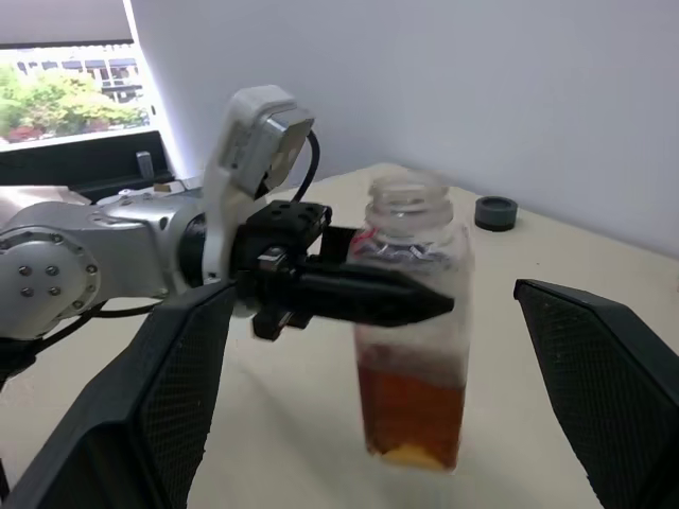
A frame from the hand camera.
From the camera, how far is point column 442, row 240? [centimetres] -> 17.4 cm
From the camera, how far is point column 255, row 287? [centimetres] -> 19.3 cm
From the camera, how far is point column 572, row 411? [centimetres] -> 8.0 cm
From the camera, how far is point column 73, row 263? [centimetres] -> 20.8 cm
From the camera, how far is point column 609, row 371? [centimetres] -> 6.9 cm
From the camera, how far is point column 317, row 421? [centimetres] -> 34.2 cm
